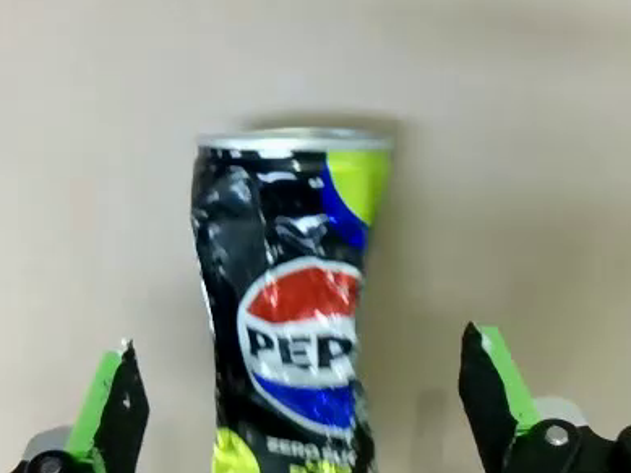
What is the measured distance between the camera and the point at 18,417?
0.224m

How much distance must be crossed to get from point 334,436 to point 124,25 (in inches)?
5.69

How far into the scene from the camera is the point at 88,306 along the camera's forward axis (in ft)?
0.674

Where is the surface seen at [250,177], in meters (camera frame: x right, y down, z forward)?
(-0.015, -0.014, 0.138)

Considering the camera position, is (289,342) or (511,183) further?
(511,183)

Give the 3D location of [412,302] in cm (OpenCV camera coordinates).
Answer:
(3.1, 2.1, 18.8)

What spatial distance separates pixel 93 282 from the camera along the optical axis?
0.666 feet

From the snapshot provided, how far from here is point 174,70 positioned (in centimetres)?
18.1

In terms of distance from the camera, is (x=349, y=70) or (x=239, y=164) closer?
(x=239, y=164)

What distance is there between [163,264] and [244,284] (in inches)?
2.51

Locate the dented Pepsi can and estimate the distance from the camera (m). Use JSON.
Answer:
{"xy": [284, 285], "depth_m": 0.141}

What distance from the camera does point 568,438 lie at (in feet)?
0.328

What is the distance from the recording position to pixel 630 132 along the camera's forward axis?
16.6 cm

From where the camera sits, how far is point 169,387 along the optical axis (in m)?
0.207

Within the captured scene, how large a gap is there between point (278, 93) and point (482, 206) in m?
0.072

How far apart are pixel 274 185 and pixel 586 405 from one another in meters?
0.137

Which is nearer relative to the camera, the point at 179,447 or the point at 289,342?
the point at 289,342

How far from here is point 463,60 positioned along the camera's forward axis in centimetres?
16.9
